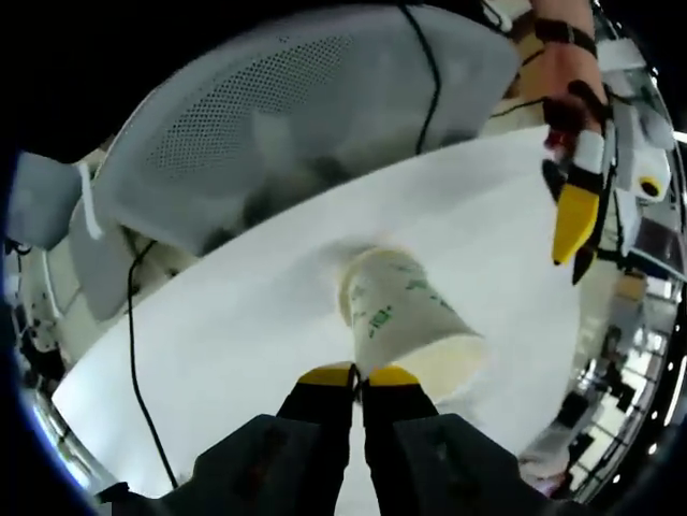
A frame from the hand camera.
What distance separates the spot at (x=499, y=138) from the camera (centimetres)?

27.8 cm.

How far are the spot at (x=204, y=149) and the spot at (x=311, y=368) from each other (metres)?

0.263 m.

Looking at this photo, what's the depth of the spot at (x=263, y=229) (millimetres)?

229 mm.

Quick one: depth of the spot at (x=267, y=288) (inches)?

9.4 in.

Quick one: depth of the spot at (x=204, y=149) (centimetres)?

13.3 cm.

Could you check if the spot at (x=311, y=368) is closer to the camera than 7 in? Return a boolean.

False

